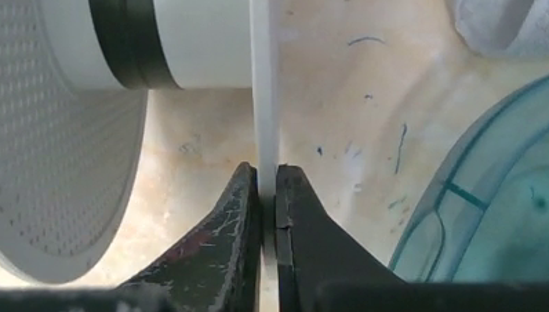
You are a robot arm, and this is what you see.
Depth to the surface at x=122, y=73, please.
~164 millimeters
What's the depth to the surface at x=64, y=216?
~162 millimeters
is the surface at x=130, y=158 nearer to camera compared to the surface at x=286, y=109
yes
